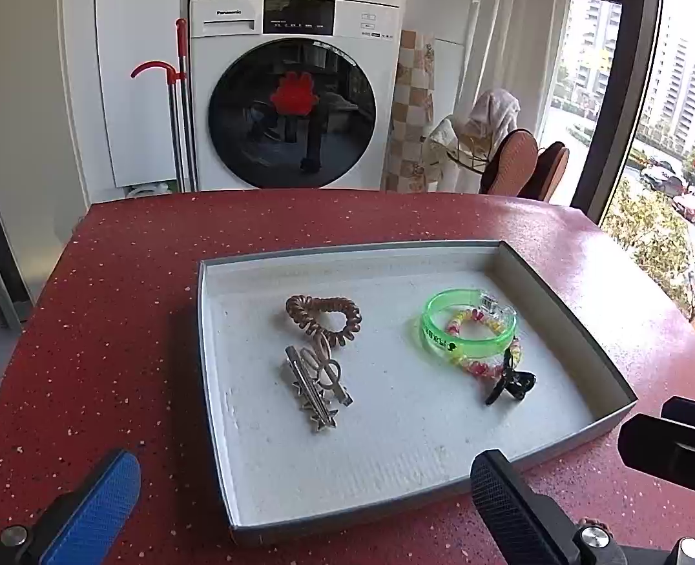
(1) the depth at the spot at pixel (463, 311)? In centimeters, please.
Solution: 32.3
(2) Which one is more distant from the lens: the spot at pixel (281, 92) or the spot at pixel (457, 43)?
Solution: spot at pixel (457, 43)
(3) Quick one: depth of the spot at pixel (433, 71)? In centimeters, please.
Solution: 121.4
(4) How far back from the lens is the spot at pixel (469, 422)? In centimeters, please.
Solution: 24.4
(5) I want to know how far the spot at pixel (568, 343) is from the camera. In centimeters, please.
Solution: 30.7
